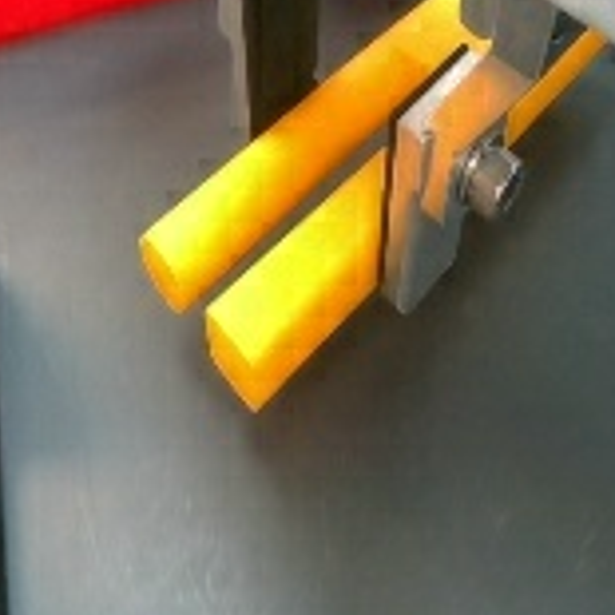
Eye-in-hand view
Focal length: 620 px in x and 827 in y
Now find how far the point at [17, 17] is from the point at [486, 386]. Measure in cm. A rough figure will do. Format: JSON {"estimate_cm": 18}
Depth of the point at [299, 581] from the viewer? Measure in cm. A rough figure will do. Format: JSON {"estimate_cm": 13}
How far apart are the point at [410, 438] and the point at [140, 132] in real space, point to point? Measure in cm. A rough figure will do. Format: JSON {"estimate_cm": 11}
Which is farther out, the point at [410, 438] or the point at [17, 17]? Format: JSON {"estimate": "point at [17, 17]"}
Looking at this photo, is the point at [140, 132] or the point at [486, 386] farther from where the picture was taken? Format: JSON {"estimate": "point at [140, 132]"}
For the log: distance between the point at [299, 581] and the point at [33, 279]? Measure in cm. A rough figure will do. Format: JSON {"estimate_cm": 9}
